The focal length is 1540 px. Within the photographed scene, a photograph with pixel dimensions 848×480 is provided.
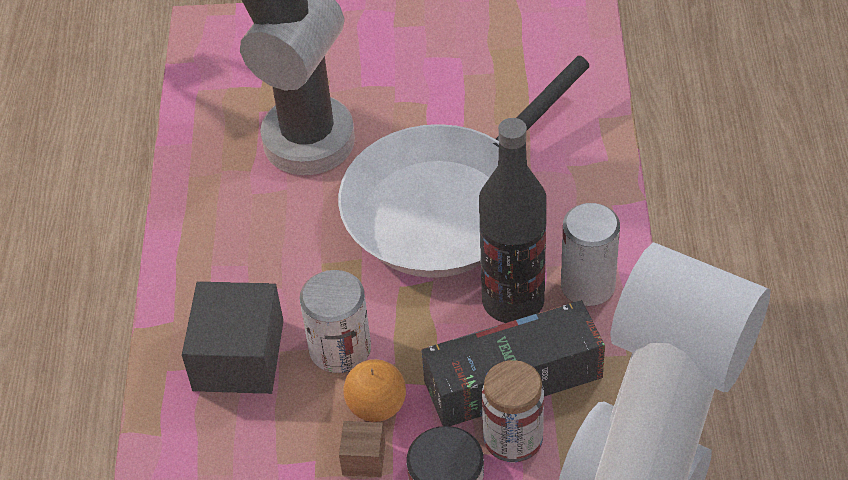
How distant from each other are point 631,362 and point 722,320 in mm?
104

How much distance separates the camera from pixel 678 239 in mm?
2827

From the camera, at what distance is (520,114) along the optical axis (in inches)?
78.21

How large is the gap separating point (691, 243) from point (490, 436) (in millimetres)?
1219

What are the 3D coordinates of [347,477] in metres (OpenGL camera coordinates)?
(-0.085, -0.265, -1.719)

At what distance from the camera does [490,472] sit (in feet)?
5.624

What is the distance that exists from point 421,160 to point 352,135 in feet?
0.318

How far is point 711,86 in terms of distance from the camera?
306.9 cm

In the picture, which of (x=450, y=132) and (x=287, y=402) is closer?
(x=287, y=402)

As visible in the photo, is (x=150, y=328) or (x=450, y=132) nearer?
(x=150, y=328)

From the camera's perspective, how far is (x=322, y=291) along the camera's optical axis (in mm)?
1747

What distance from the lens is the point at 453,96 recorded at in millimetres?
2085

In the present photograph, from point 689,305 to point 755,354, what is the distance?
4.316 ft

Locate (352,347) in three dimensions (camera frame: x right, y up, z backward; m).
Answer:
(-0.082, -0.124, -1.772)

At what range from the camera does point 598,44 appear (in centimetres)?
213.5

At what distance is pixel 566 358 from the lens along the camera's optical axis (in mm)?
1728

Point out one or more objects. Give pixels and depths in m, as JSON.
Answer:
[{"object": "jar", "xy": [513, 411], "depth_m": 1.638}]

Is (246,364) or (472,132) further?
(472,132)
